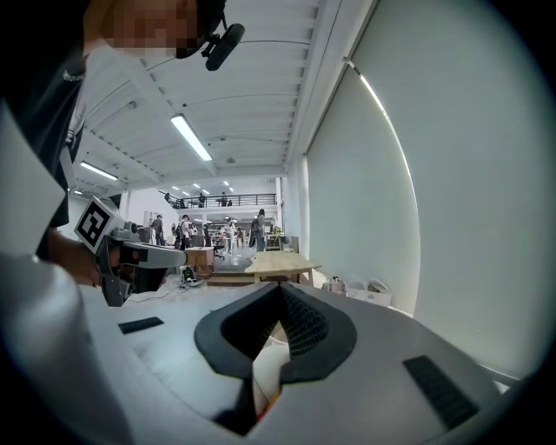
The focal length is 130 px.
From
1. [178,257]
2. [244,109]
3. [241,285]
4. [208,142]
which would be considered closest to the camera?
[178,257]

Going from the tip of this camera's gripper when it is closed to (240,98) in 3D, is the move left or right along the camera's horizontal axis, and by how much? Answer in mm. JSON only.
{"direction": "left", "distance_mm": 528}

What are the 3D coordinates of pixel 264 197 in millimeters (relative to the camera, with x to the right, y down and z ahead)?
(-609, -814, 5196)

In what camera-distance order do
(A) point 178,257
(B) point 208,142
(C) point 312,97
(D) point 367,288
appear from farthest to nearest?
(B) point 208,142 > (C) point 312,97 > (D) point 367,288 > (A) point 178,257

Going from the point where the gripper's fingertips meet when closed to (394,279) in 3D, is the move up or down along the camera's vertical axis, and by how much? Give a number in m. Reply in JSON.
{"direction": "down", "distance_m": 0.339}

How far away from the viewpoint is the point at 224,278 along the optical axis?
2710 millimetres

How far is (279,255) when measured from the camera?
6.603 ft

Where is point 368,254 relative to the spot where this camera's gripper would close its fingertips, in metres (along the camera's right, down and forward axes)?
(0.707, 0.232, 0.792)

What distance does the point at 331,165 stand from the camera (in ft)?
4.645

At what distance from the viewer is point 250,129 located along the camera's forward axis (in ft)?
6.624

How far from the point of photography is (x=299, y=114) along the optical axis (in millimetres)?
1557

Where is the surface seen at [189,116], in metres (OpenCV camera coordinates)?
(-1.379, -1.553, 1.481)

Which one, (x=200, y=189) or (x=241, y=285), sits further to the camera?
(x=200, y=189)

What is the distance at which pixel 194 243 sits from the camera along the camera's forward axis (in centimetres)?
320.1

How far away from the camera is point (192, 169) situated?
3.098m

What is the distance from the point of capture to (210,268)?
2.932 meters

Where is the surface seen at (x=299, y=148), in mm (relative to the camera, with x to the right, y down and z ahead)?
(363, -1298, 2260)

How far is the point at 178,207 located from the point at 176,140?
3.831m

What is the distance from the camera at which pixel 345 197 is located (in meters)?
1.205

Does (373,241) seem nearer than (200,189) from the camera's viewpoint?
Yes

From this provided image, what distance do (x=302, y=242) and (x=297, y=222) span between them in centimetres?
41.6

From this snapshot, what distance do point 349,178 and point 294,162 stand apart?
1528 mm

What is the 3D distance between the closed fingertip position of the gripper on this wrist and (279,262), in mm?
1553

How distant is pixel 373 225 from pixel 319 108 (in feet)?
4.941

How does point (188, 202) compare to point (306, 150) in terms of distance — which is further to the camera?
point (188, 202)

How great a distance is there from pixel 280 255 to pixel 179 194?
5.270 meters

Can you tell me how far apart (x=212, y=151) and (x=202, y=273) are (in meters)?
2.824
